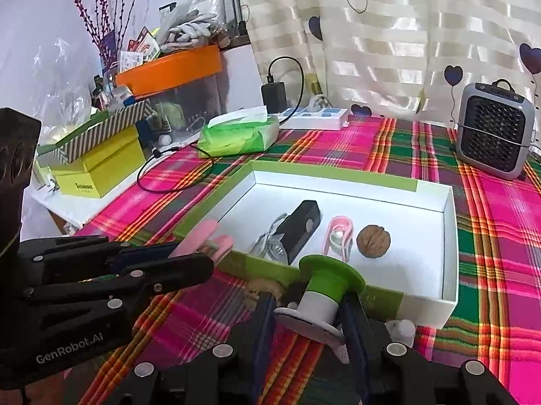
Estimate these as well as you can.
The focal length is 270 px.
Prompt: After a left-right flip of the picture, where would the walnut sit relative to the green tissue pack: left or right?
Response: Left

Prompt: To touch the grey mini heater and then the walnut, should the gripper travel to the right or left?
Response: Left

Prompt: To bring the grey mini heater toward the green tissue pack, should the gripper drag it leftward in the image?
Response: Yes

Prompt: Using top-left origin pixel coordinates, which of the grey mini heater or the walnut has the maximum vertical coordinate?
Response: The walnut

Prompt: If the green tissue pack were put where the grey mini heater is and the grey mini heater where the green tissue pack is, would the grey mini heater be moving away from the camera?
Response: Yes

